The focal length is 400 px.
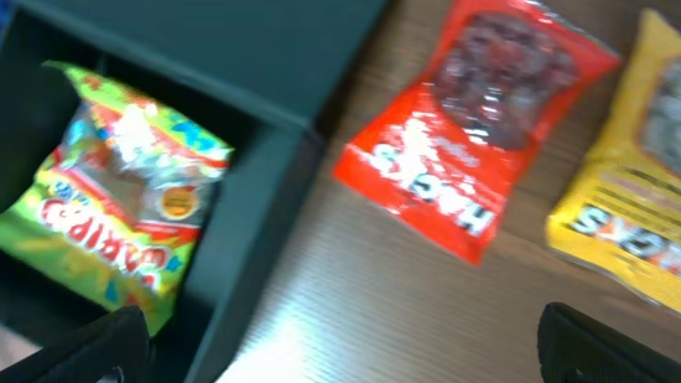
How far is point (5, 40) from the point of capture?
0.24 metres

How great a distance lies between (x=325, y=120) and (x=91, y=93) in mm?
166

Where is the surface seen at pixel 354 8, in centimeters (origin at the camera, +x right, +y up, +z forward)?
(0.9, 11.1, 24.2)

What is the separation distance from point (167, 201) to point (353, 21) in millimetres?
172

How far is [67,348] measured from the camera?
0.07 m

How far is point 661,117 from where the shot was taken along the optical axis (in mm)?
241

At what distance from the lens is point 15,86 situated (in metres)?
0.26

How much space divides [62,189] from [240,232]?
0.442 feet

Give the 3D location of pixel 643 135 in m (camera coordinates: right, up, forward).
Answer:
(0.184, 0.034, 0.243)

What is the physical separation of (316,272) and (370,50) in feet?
0.54

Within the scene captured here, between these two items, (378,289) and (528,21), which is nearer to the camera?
(528,21)

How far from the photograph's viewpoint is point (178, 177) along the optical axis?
0.917 ft

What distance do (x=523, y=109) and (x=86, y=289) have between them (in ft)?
1.04

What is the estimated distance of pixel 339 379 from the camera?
0.29 meters

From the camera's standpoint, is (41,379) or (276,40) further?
(276,40)

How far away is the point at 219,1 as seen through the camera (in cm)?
23.5

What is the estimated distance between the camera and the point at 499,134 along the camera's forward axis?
0.824ft

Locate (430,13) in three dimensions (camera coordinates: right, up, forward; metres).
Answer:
(0.064, 0.127, 0.285)

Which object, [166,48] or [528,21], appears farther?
[528,21]

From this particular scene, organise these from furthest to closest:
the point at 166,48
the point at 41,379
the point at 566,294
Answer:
the point at 566,294
the point at 166,48
the point at 41,379

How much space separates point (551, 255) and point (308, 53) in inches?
8.18

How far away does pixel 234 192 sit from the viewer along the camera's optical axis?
298 mm

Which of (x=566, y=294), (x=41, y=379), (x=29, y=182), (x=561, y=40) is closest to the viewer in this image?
(x=41, y=379)
